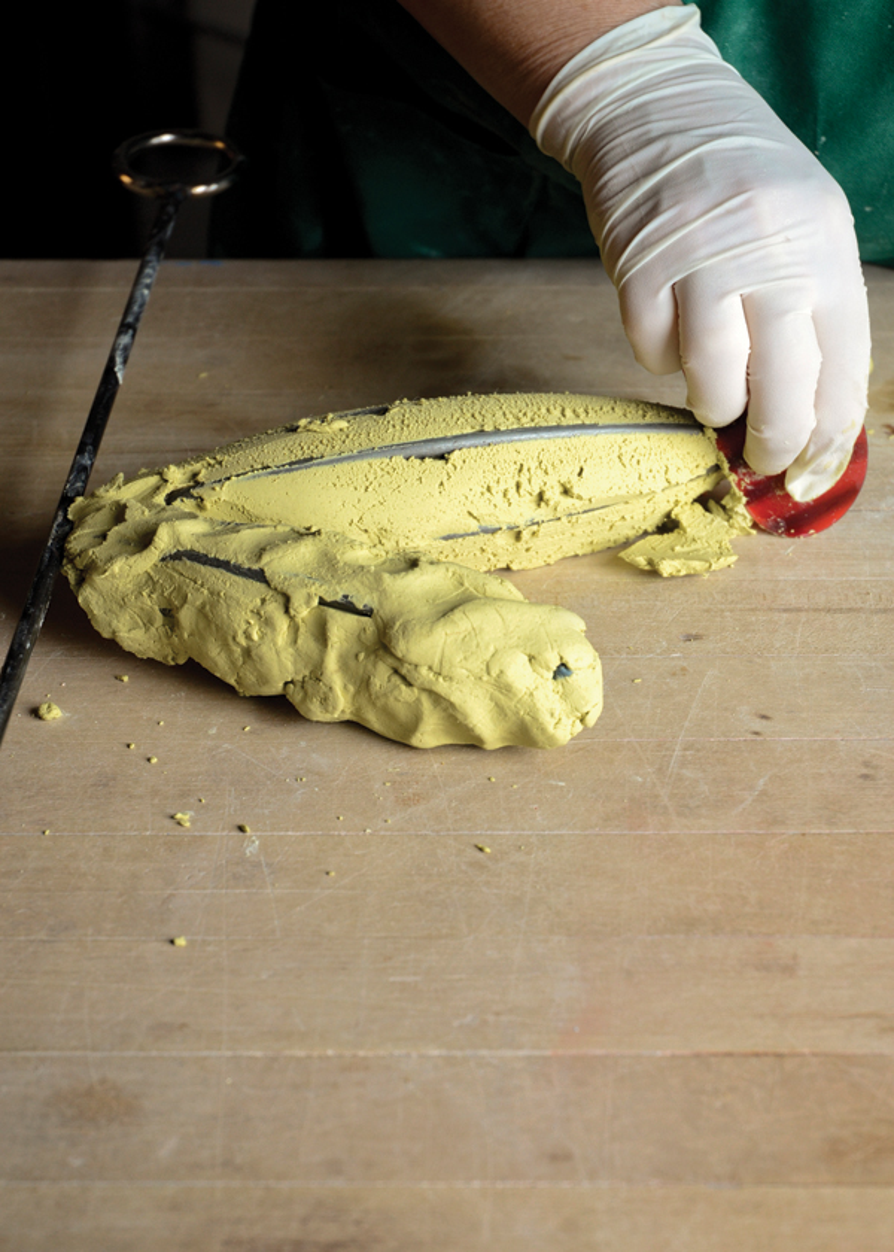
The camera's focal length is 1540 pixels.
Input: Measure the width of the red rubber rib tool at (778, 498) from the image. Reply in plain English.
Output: 4.9 cm wide.
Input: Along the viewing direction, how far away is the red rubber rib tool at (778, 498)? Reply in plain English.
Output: The camera is 56.0 cm from the red rubber rib tool at (778, 498).
